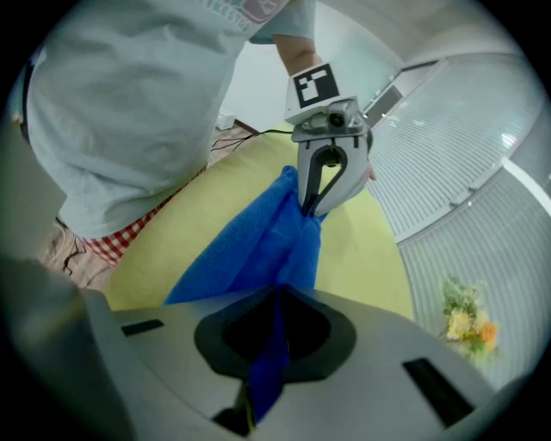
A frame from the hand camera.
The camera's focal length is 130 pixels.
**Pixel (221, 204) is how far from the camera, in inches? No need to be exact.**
5 inches

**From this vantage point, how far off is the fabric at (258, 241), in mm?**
128 millimetres

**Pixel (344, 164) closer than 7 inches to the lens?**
yes

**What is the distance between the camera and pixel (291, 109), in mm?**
137 millimetres

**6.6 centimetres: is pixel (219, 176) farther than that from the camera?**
yes

